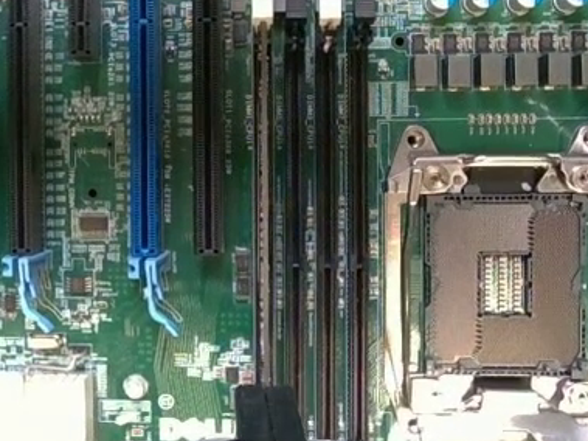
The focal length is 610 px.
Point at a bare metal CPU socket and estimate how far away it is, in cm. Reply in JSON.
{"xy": [504, 255], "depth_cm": 19.9}
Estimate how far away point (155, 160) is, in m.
0.198
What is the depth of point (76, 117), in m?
0.209
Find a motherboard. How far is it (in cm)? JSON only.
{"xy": [284, 111], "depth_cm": 20.2}
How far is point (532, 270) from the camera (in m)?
0.198
